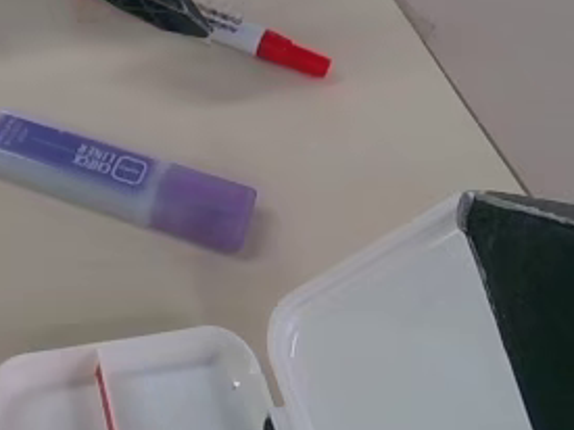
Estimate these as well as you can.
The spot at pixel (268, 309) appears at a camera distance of 29.2 cm.
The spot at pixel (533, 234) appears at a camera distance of 9.2 cm.
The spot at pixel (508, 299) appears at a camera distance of 9.9 cm.
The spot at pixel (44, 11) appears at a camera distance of 35.7 cm.
